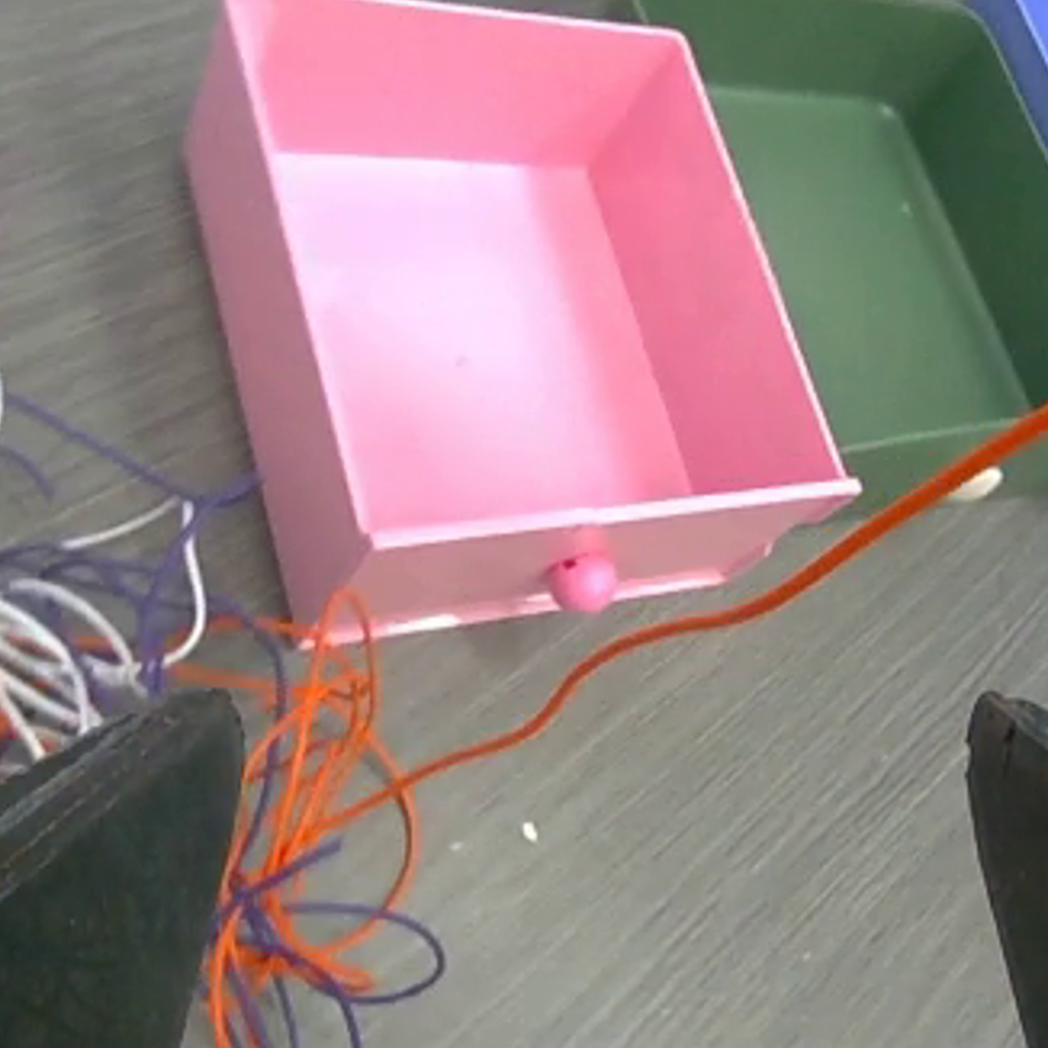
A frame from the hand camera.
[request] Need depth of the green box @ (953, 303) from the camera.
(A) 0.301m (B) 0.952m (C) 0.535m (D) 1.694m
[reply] C
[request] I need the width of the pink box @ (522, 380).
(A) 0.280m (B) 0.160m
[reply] B
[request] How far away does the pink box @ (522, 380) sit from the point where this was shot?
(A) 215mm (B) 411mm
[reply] B
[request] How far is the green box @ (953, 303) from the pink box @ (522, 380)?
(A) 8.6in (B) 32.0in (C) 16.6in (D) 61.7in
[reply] A
